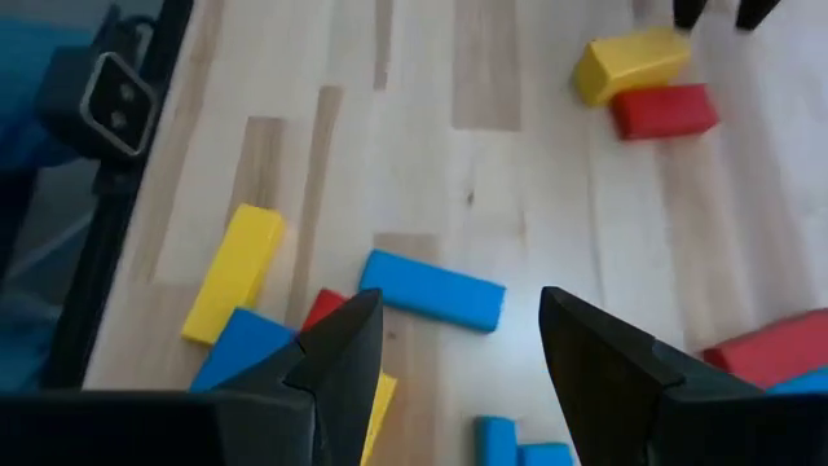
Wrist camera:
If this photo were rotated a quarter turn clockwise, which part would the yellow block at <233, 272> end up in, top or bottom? top
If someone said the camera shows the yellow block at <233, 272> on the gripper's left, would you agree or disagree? agree
